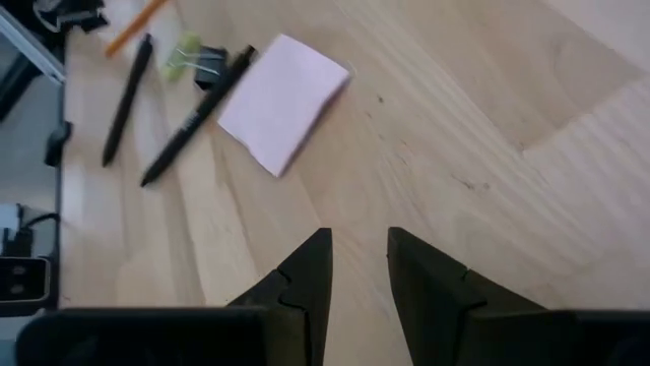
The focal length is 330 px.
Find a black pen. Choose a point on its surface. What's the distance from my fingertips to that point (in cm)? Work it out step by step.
Where the fingertips would meet: pixel (358, 241), depth ~ 10.9 cm
Black pen: pixel (236, 71), depth ~ 24.2 cm
Ahead = object depth - fingertip depth = 24.2 - 10.9 = 13.3 cm
Right of the fingertips ~ -7.7 cm
Down from the fingertips ~ -10.2 cm
Straight-line distance = sqrt(ahead**2 + right**2 + down**2) = sqrt(13.3**2 + (-7.7)**2 + (-10.2)**2) = 18.4 cm
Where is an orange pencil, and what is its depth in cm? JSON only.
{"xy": [132, 26], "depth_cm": 37.5}
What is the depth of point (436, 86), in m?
0.159
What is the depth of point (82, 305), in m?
0.278
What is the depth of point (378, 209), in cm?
15.8
